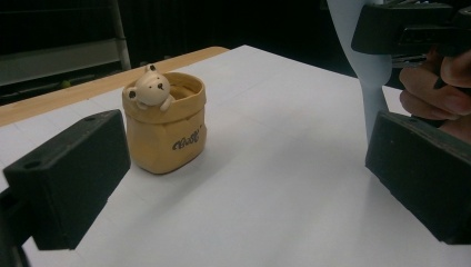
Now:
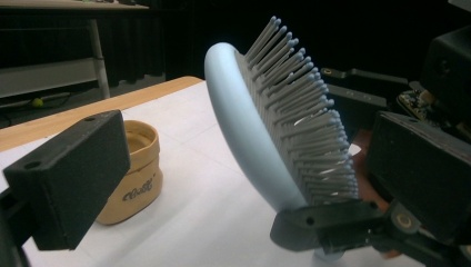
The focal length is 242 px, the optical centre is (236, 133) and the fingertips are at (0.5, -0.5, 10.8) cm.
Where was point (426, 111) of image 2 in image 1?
out of view
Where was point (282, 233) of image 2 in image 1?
[415, 105]
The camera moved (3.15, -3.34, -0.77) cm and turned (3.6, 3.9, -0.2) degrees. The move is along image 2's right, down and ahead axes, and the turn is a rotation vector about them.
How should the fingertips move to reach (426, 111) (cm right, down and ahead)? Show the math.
Same point in image 1: out of view, so can't triangulate
Estimated depth ≈ 11.7 cm
Right of the camera = (x - centre x) × depth / focal length = (426 - 236) × 11.7 / 242 = 9.2 cm
Down from the camera = (y - centre y) × depth / focal length = (111 - 133) × 11.7 / 242 = -1.1 cm
From the fingertips = (right, down, depth) - fingertips = (9.2, -1.1, 11.7) - (0.5, -0.5, 10.8) = (8.7, -0.6, 0.9) cm
Between the fingers? no
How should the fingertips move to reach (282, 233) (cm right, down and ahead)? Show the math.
Same point in image 1: (415, 105)
Lens distortion: small
With the camera's turn undone = (415, 105) rotated by (-3.6, -3.9, 0.2) degrees = (390, 122)
Disparity in y = 122 - 233 = -111 px
Pixels from centre = 122 - 133 = -11 px
Depth = (focal length × move down - pixels from centre × move ahead) / disparity = (242 × (-3.34) - (-11) × (-0.77)) / (-111) = (-808.28 - 8.47) / (-111) = -816.75 / (-111) = 7.4 cm
Right of the camera = (x - centre x) × depth / focal length = (282 - 236) × 7.4 / 242 = 1.4 cm
Down from the camera = (y - centre y) × depth / focal length = (233 - 133) × 7.4 / 242 = 3.1 cm
From the fingertips = (right, down, depth) - fingertips = (1.4, 3.1, 7.4) - (0.5, -0.5, 10.8) = (0.9, 3.6, -3.4) cm
Between the fingers? no
